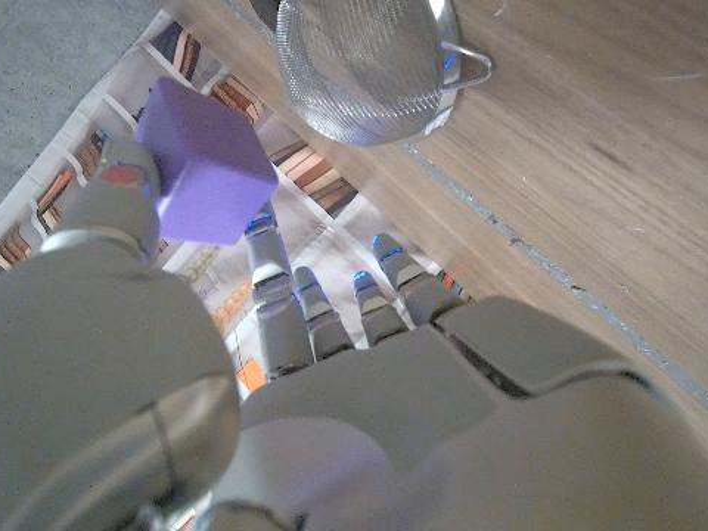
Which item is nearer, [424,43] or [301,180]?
[424,43]

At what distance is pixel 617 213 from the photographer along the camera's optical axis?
7.64 inches

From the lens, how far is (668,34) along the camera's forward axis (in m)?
0.12

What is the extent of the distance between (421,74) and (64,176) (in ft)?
2.93

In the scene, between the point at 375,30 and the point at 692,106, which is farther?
the point at 375,30

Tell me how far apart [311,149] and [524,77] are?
501 mm

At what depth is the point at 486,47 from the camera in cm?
17.8

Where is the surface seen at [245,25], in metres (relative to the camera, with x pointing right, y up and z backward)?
(-0.140, 0.281, -0.418)

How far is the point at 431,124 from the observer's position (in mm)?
220

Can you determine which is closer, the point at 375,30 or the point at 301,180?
the point at 375,30

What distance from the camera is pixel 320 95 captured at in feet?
0.66

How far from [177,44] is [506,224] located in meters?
0.82

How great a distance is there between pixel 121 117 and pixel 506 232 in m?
0.84

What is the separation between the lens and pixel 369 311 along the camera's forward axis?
15.4 cm

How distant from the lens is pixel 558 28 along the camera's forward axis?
0.14 m

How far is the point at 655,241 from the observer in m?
0.19

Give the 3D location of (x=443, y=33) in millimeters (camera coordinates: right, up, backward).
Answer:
(46, 112, -179)

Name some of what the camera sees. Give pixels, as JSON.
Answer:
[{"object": "cube", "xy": [202, 160]}]
